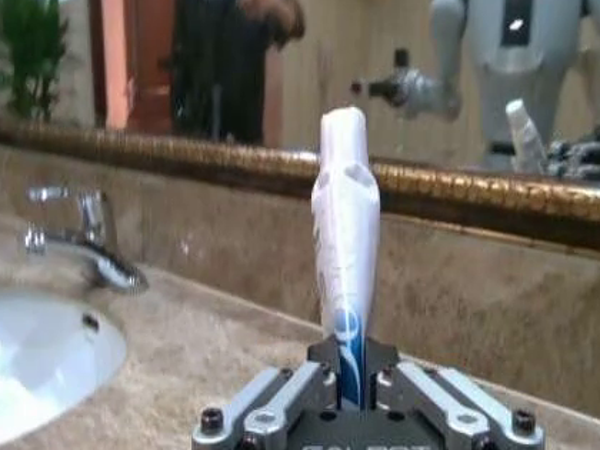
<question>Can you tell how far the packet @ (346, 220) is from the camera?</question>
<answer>about 250 millimeters</answer>
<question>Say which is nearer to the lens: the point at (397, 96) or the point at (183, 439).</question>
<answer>the point at (183, 439)</answer>
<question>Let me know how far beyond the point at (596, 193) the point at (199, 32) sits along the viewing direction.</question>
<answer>about 1310 millimeters</answer>
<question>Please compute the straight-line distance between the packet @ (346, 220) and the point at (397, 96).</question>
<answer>about 981 millimeters</answer>
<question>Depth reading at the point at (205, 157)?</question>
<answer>about 723 millimeters</answer>
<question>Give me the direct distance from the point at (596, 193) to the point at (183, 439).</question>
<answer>about 427 millimeters</answer>
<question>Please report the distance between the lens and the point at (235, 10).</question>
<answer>about 1719 millimeters</answer>
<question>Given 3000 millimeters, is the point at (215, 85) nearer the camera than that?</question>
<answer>yes</answer>
